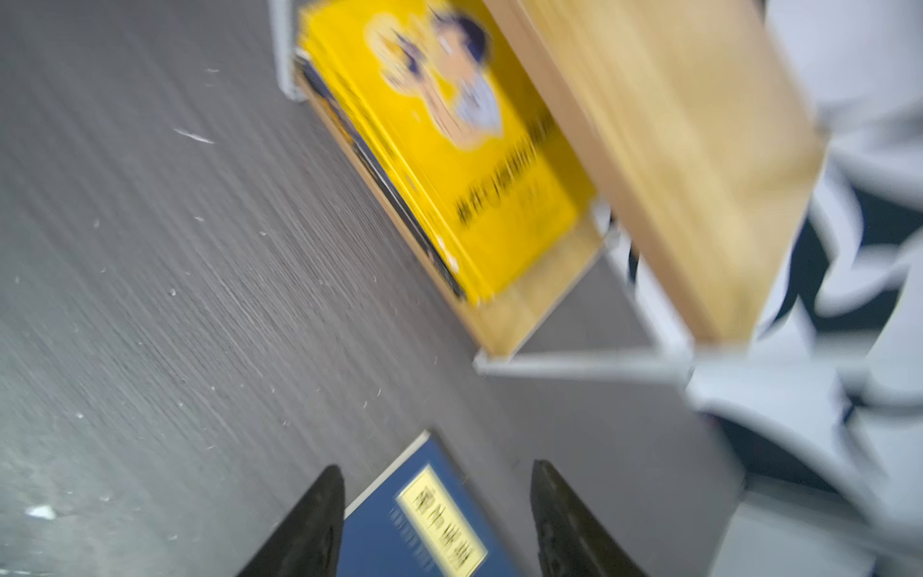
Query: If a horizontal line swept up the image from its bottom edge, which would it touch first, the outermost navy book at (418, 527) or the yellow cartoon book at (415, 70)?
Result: the outermost navy book
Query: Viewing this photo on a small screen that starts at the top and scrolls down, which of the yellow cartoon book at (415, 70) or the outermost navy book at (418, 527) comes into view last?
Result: the outermost navy book
